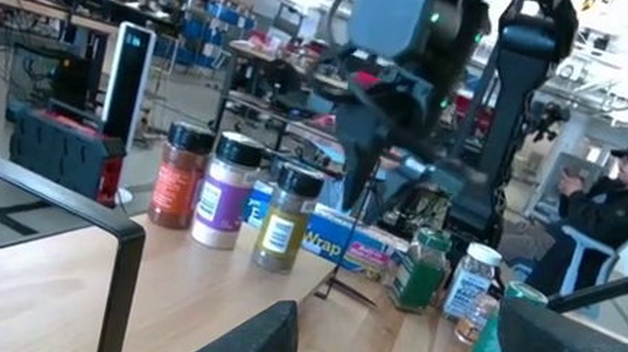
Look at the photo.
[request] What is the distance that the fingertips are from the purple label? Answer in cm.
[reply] 37.5
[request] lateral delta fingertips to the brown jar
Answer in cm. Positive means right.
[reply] -16.6
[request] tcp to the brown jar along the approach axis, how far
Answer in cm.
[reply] 35.7
